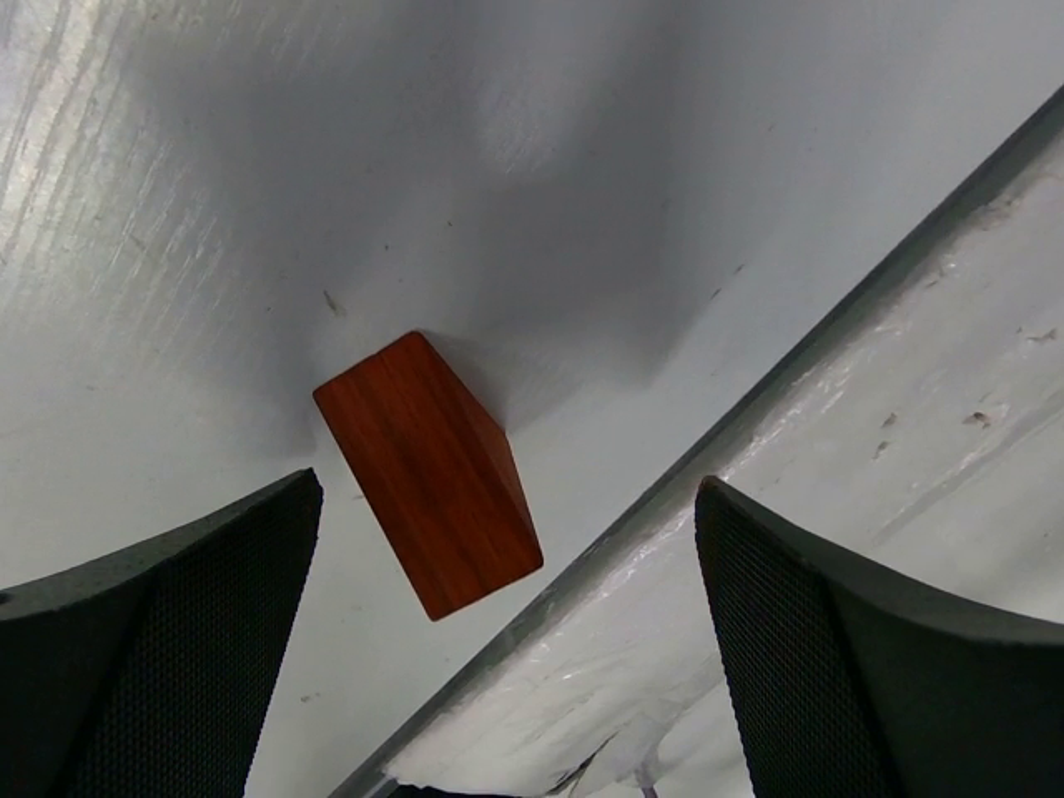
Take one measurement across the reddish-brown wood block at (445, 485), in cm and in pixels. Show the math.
Real size: about 5.7 cm
Opposite edges: (376, 353), (499, 587)
Size in the image = sqrt((499 - 376)^2 + (587 - 353)^2) = 264 px
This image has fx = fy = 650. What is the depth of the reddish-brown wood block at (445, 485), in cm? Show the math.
Distance = focal length * real size / size in the image = 650 * 5.7 / 264 = 14.0 cm
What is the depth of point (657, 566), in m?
0.219
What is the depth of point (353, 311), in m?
0.136
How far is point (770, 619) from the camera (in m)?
0.099
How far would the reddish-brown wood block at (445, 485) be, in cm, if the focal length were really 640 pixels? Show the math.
Distance = focal length * real size / size in the image = 640 * 5.7 / 264 = 13.8 cm
